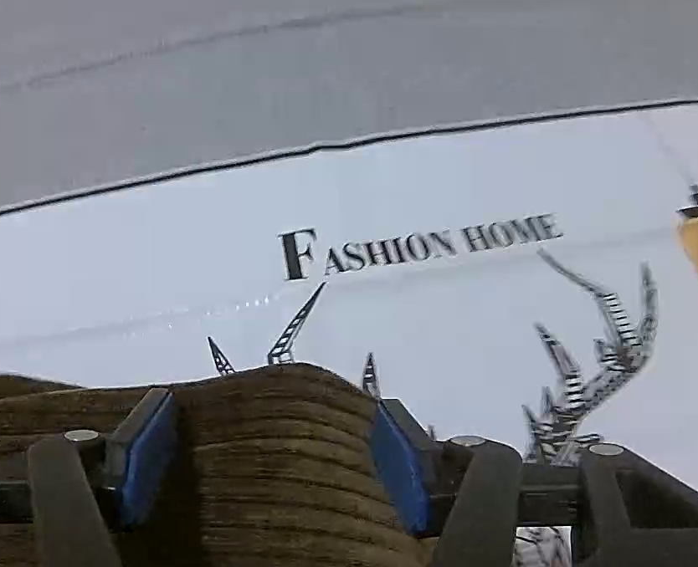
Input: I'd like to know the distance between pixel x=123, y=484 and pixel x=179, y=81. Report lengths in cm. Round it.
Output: About 32 centimetres.
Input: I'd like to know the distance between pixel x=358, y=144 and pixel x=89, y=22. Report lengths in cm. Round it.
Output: About 26 centimetres.
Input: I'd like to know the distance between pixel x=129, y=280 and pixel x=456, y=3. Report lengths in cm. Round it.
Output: About 30 centimetres.
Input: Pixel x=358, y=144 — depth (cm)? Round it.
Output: About 32 centimetres.
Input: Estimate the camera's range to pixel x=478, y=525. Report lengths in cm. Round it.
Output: About 7 centimetres.
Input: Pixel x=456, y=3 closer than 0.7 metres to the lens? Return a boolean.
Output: True
